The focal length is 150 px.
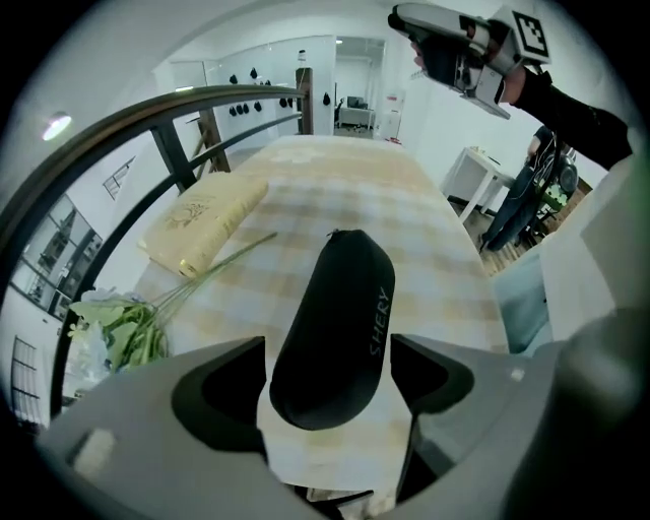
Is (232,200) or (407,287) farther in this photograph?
(232,200)

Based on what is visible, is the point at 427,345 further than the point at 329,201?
No

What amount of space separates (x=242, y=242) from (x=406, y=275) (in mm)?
237

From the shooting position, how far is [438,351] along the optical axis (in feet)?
0.23

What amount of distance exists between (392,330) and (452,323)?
8.2 centimetres

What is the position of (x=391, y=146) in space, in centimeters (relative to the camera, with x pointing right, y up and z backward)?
(28.5, 50.6, -54.5)

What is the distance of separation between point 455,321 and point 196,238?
345mm

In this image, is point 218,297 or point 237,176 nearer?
point 218,297

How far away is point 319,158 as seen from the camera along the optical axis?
1.357 feet

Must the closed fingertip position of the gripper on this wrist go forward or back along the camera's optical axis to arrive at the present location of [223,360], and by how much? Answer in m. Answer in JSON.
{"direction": "back", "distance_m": 0.041}

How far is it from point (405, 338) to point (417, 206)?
0.910 ft

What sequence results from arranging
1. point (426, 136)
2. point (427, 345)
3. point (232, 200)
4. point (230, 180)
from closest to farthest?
point (427, 345), point (232, 200), point (230, 180), point (426, 136)

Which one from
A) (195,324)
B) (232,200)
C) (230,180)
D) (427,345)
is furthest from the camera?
(230,180)

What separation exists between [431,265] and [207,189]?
395mm

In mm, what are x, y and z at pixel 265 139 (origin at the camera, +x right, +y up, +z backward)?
(-1400, 2852, -2854)

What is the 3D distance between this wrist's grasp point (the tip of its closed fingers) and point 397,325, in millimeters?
80

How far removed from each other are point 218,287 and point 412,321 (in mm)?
235

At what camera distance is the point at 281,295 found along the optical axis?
0.553 ft

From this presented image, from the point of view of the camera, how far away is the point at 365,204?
270mm

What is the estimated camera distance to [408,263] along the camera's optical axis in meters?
0.20

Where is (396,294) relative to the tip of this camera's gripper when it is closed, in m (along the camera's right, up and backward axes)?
(0.075, 0.016, -0.060)

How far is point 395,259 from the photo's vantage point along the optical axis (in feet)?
0.65

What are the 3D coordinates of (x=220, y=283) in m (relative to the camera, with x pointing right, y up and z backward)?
(-0.135, -0.027, -0.174)

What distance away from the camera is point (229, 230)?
207 mm

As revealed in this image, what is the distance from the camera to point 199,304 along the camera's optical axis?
0.513 feet

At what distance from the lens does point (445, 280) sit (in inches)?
7.05

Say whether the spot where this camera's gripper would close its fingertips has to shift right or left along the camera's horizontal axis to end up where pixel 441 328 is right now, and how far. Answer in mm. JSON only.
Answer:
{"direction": "right", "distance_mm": 124}
